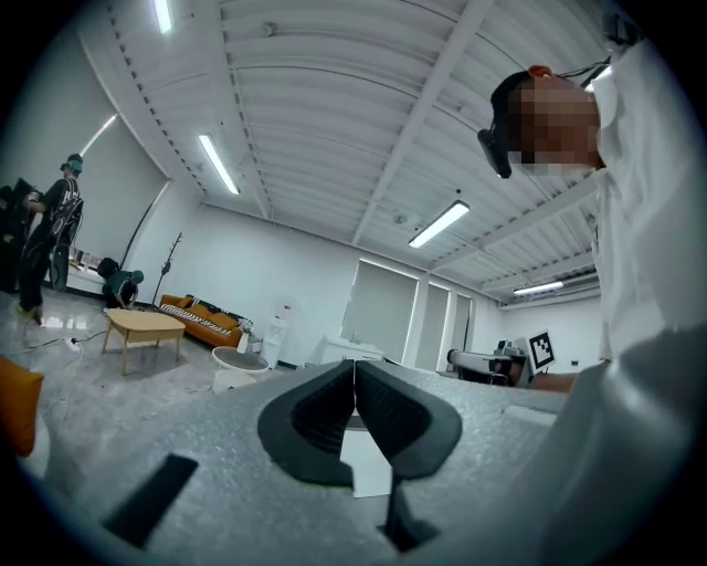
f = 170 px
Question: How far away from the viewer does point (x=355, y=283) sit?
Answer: It's 367.6 centimetres away.

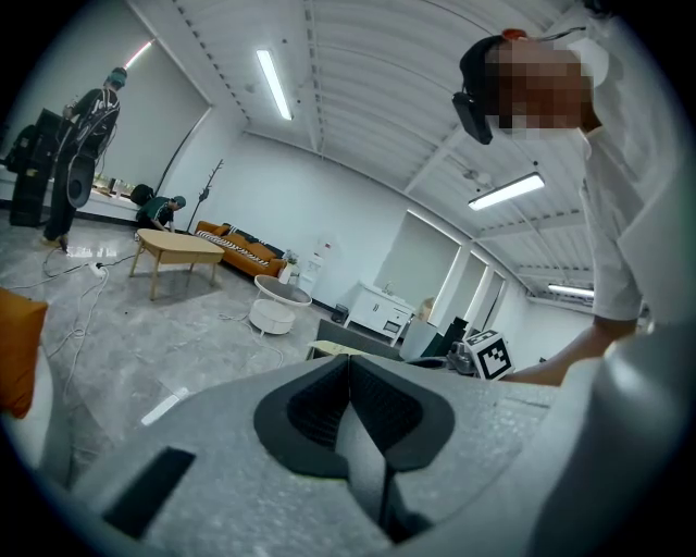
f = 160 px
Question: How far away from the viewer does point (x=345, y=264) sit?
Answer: It's 329.0 centimetres away.

